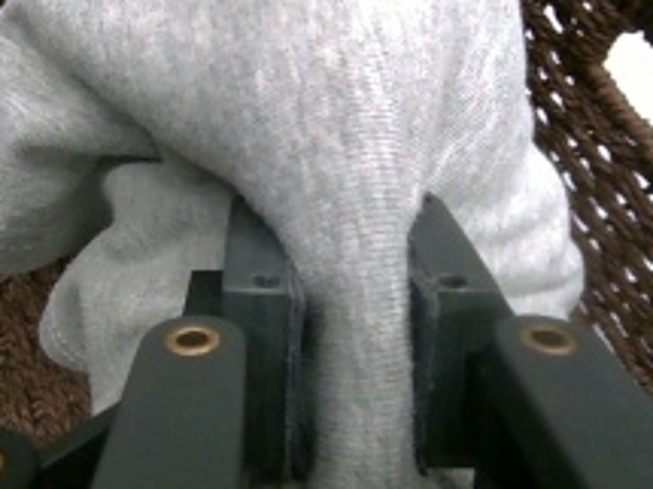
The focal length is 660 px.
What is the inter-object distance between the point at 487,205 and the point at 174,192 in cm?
5.0

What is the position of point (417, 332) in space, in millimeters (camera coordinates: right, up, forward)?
(11, -11, 83)

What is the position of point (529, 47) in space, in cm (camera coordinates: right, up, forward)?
(7.3, 7.2, 24.1)

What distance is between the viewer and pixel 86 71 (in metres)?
0.09

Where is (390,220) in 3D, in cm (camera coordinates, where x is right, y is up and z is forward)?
(0.8, 0.3, 8.4)

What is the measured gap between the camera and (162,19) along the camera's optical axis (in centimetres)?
8.5

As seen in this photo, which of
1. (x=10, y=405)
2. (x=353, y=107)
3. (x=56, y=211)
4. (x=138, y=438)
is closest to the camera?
(x=138, y=438)

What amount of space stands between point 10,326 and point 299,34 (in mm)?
189

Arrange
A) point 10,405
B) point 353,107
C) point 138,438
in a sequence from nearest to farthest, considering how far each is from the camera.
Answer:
point 138,438 → point 353,107 → point 10,405

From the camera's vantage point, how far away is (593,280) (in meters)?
0.25

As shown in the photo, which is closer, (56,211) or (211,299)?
(211,299)

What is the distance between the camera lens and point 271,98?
0.267 feet

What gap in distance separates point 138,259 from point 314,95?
0.05 meters

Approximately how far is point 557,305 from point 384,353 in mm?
56

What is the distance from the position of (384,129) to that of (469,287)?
0.85 inches

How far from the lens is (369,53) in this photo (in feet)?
0.26

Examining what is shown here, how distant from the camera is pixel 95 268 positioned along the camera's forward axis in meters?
0.12

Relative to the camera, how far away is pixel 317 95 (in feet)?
0.26

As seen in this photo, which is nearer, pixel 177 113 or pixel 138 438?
pixel 138 438

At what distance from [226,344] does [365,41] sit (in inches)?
1.56

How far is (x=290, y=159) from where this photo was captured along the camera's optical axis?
83 millimetres

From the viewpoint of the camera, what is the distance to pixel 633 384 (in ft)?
0.23

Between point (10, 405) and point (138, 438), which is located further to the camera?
point (10, 405)
